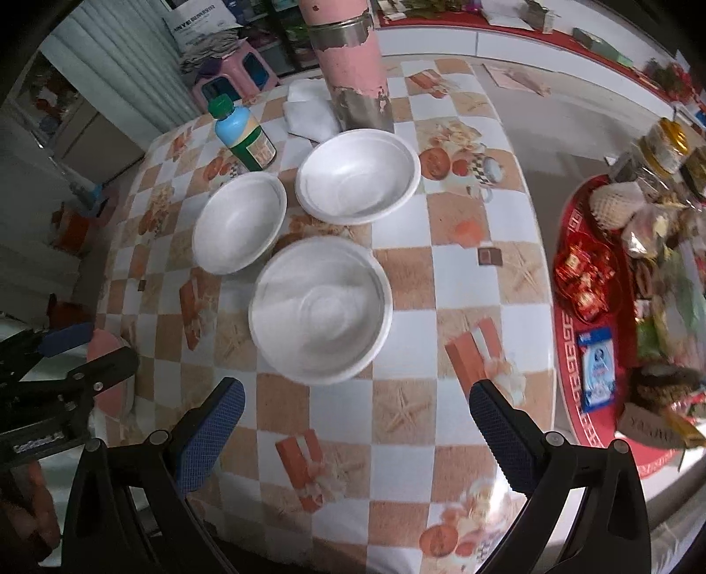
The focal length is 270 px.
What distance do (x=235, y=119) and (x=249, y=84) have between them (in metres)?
1.090

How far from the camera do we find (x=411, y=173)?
0.247 m

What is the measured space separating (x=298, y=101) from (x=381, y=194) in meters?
0.207

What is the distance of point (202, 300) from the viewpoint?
1.002 ft

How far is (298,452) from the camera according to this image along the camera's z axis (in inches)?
9.56

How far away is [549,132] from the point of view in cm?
81.1

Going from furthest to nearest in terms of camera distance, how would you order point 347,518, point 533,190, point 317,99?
point 533,190 > point 317,99 > point 347,518

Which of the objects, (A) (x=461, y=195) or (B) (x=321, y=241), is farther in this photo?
(A) (x=461, y=195)

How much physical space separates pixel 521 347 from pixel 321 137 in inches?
13.40

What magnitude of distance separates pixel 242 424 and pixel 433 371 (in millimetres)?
210

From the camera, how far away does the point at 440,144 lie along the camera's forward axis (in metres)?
0.282

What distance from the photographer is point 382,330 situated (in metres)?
0.212

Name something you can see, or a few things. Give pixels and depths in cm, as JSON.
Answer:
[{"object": "white bowls", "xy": [319, 309], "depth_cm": 27.0}, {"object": "checkered table", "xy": [463, 282], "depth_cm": 24.3}]

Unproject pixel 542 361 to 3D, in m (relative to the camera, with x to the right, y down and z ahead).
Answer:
(0.176, 0.056, 0.208)

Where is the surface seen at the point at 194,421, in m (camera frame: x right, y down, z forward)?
(-0.055, 0.041, 0.074)

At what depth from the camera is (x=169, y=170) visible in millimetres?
395

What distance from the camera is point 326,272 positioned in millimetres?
264

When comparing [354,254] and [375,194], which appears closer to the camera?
[354,254]
